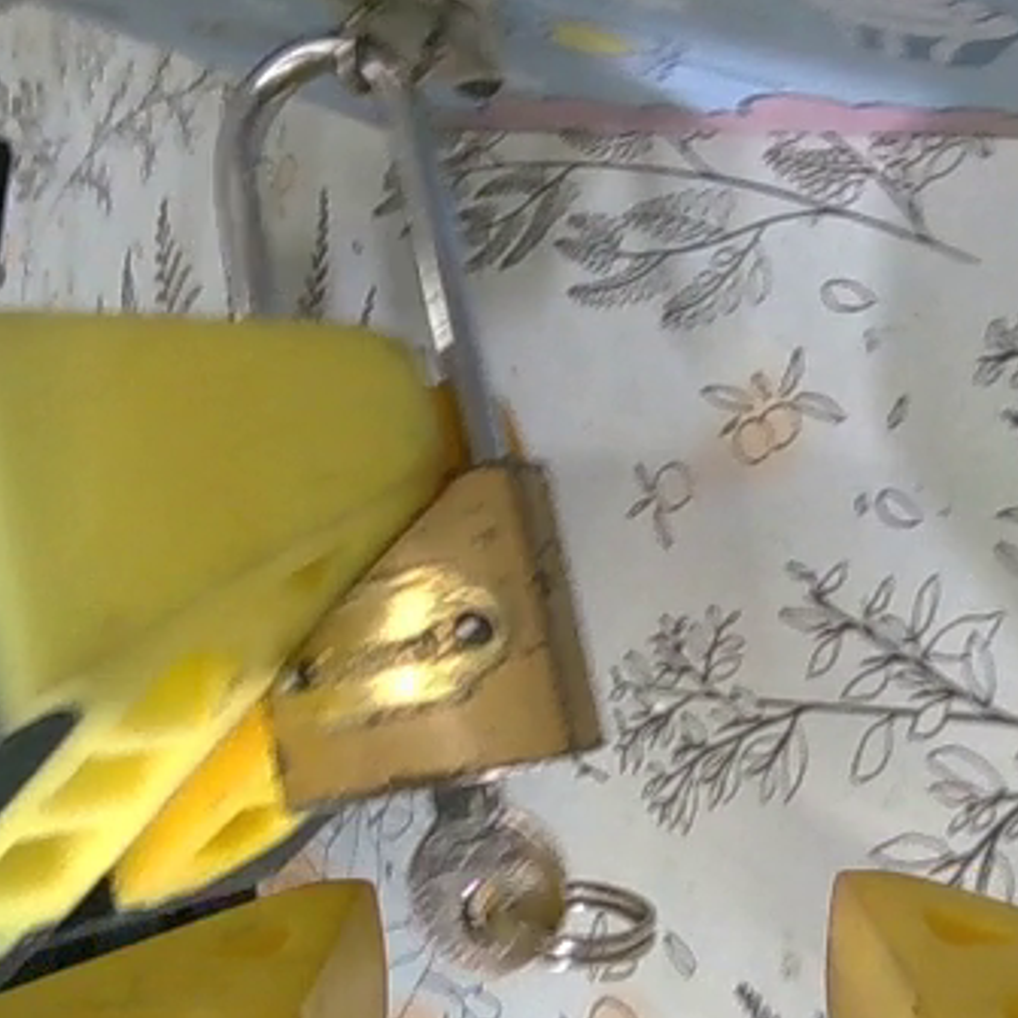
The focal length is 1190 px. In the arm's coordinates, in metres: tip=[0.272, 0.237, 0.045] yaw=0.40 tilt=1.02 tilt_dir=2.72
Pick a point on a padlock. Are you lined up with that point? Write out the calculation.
Padlock: pixel (457, 651)
Going straight down, the gripper lands at: (862, 897)
Error right in the picture: about -0.007 m
Error up in the picture: about 0.022 m
Picture right, in the arm's axes = (cos(yaw), sin(yaw)) = (cos(0.40), sin(0.40)) = (0.921, 0.389)
Picture up, in the arm's axes = (-sin(yaw), cos(yaw)) = (-0.389, 0.921)
Move = error right * picture right + error up * picture up = -0.007 * (0.921, 0.389) + 0.022 * (-0.389, 0.921) = (-0.015, 0.018) m
Target = tip + move = (0.272, 0.237) + (-0.015, 0.018) = (0.257, 0.255) m
Length of the move = sqrt((-0.015)^2 + 0.018^2) = 0.023 m
Lined up (within 0.02 m)? 0.023 >= 0.02, so no
